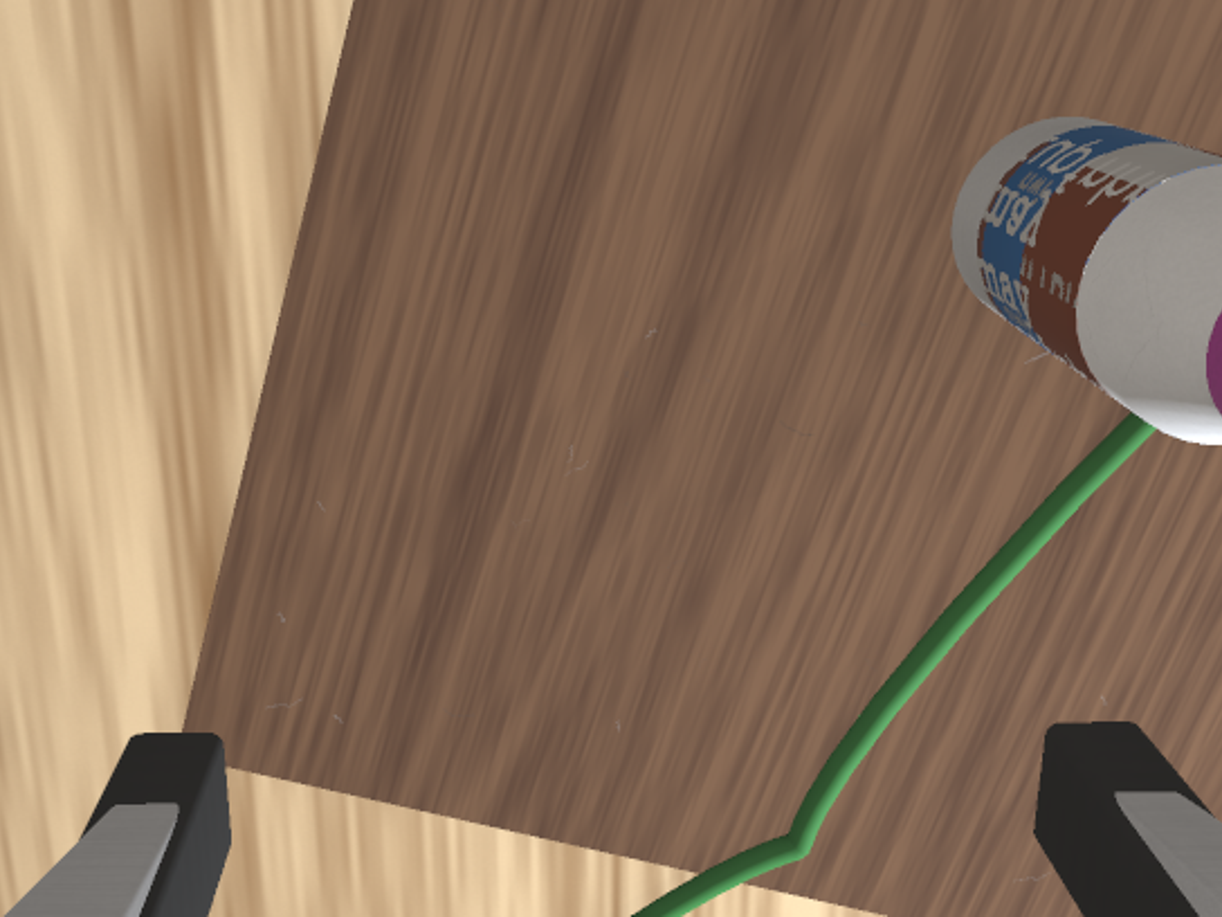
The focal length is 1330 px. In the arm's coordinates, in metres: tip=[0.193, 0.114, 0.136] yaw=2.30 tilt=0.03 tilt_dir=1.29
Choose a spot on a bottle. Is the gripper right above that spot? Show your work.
Bottle: pixel (1113, 264)
Going straight down, the gripper lands at: (552, 307)
Gap right in the picture ≈ 0.082 m
Gap up in the picture ≈ 0.024 m
Picture right, in the arm's axes = (cos(yaw), sin(yaw)) = (cos(2.30), sin(2.30)) = (-0.666, 0.746)
Picture up, in the arm's axes = (-sin(yaw), cos(yaw)) = (-0.746, -0.666)
Move = gap right * picture right + gap up * picture up = 0.082 * (-0.666, 0.746) + 0.024 * (-0.746, -0.666) = (-0.073, 0.045) m
Target = tip + move = (0.193, 0.114) + (-0.073, 0.045) = (0.120, 0.159) m
Length of the move = sqrt((-0.073)^2 + 0.045^2) = 0.086 m
Lined up (within 0.02 m)? 0.086 >= 0.02, so no
